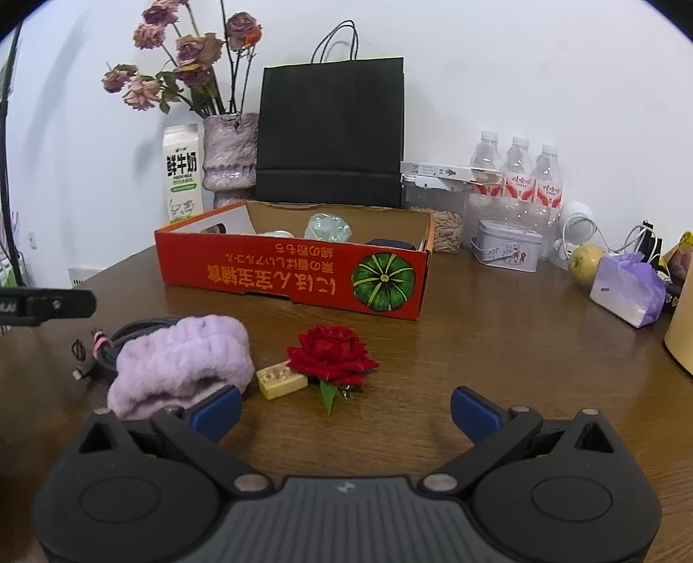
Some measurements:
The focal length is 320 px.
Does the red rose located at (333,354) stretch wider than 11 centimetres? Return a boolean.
false
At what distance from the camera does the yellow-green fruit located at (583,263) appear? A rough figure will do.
40 centimetres
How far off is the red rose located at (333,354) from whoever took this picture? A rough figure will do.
21 centimetres
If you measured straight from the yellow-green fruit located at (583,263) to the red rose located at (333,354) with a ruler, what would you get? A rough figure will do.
43 centimetres
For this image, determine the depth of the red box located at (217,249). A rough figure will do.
32 centimetres
